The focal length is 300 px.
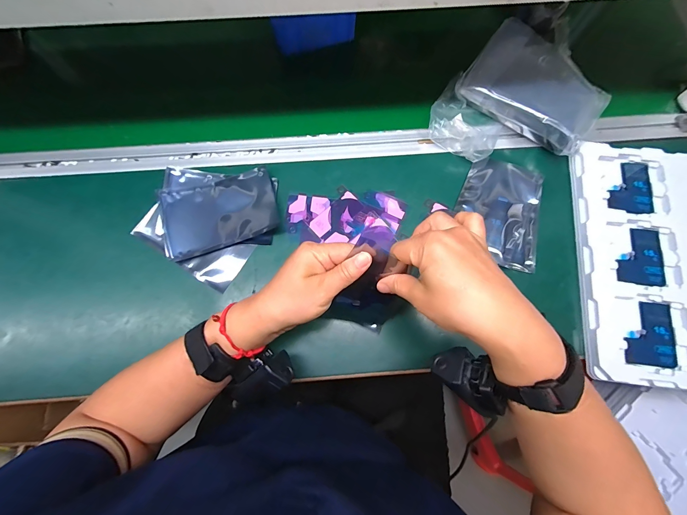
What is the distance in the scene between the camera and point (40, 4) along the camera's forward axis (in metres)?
0.240

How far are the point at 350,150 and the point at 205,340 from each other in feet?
1.049

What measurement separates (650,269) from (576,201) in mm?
123

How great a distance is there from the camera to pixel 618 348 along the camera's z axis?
1.185 feet

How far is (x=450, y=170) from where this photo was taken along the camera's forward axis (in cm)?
43.5

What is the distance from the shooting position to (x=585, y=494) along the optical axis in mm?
223

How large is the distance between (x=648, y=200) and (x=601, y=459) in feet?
1.242

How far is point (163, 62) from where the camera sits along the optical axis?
0.511 metres

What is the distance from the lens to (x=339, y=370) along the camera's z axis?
1.204ft

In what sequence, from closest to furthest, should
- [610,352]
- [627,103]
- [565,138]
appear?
[610,352]
[565,138]
[627,103]

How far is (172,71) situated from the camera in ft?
1.741

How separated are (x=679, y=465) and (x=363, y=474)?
1.833ft

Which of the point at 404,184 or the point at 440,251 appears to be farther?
the point at 404,184

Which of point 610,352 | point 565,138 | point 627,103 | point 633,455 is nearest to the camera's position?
point 633,455

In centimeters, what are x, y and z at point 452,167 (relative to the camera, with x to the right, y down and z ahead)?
(15.9, -13.2, 43.6)

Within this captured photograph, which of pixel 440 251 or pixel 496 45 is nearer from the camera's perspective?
pixel 440 251

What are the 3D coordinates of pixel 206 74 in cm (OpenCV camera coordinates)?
(-26.0, -34.8, 56.8)

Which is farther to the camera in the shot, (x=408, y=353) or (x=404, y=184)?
(x=404, y=184)

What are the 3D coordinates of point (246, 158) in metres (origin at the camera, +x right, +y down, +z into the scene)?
(-0.142, -0.147, 0.440)

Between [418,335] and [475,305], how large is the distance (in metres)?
0.176

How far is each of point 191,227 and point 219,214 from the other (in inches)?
1.57

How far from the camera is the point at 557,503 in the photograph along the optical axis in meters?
0.240

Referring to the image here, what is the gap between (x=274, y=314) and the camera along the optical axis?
25.7 centimetres
